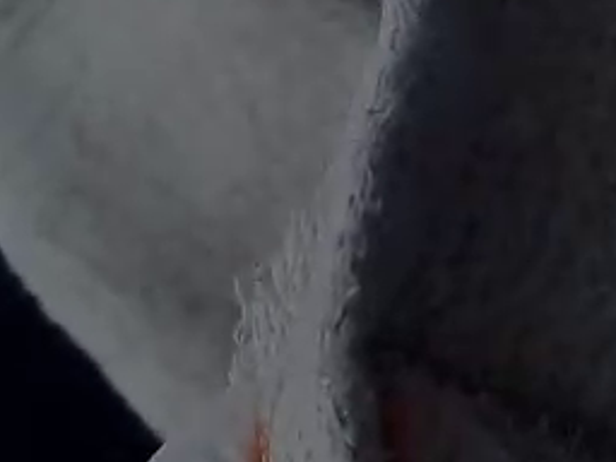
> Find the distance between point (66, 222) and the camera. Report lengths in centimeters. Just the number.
26.3
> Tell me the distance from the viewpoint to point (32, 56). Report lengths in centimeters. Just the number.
27.3
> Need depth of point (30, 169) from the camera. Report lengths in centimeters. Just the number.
26.8
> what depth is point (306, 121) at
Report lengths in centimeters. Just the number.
24.2
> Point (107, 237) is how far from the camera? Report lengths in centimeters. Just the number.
25.8
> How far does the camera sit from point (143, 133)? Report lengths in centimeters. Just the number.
25.9
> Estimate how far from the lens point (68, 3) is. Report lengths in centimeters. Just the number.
27.1
